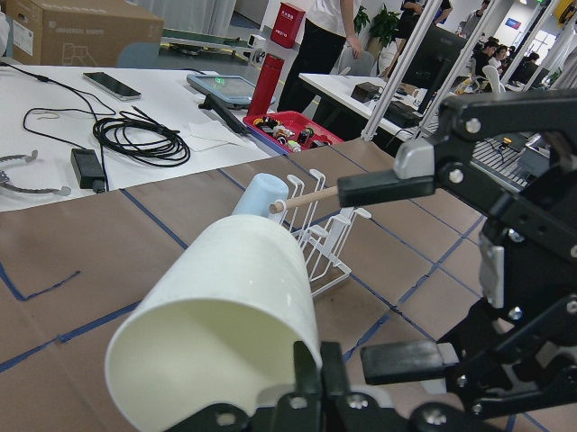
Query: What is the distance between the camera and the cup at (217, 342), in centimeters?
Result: 20
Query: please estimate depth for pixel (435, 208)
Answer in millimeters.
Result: 1209
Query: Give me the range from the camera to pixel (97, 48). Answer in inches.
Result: 109
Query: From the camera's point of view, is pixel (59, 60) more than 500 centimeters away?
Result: No.
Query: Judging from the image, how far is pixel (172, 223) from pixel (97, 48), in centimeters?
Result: 257
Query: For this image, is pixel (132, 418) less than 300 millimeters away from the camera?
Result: Yes.
